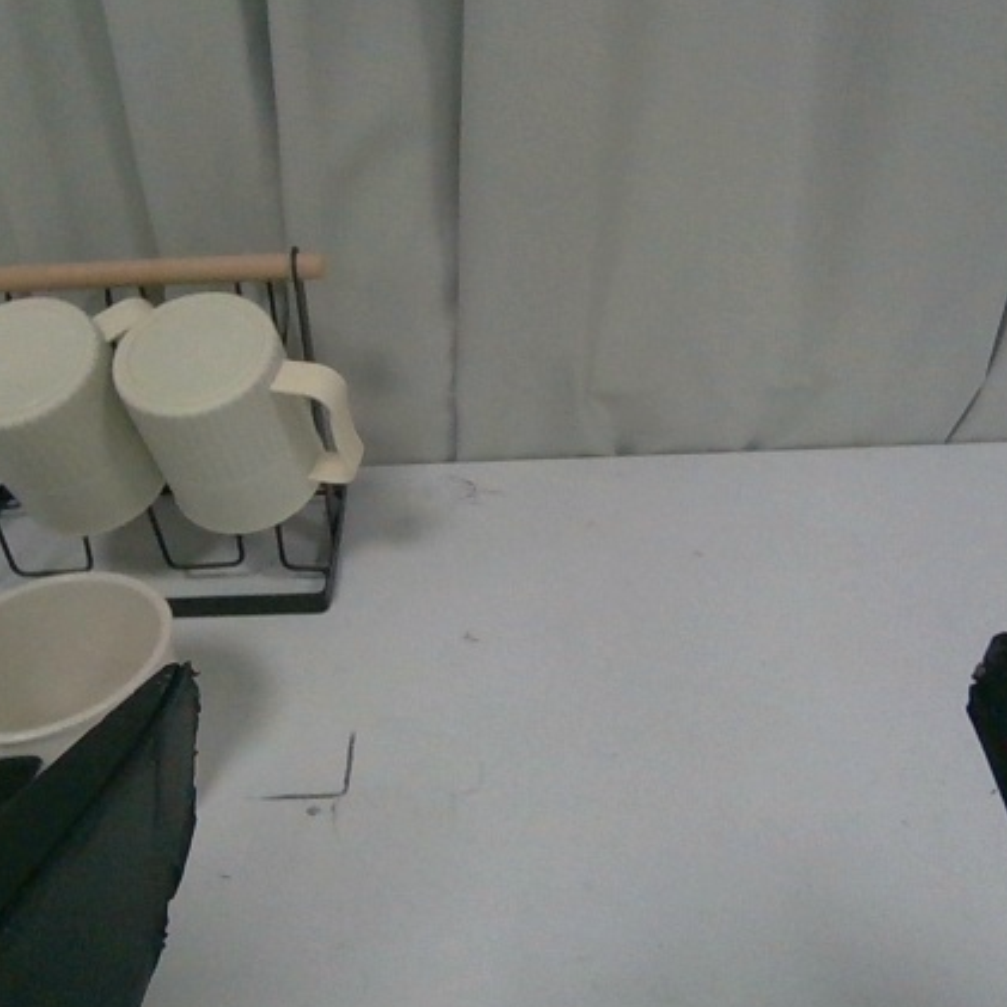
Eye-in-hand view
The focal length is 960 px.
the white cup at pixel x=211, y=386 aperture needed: 0.081 metres
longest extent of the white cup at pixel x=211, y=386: 0.118 metres
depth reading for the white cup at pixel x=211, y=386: 0.415 metres
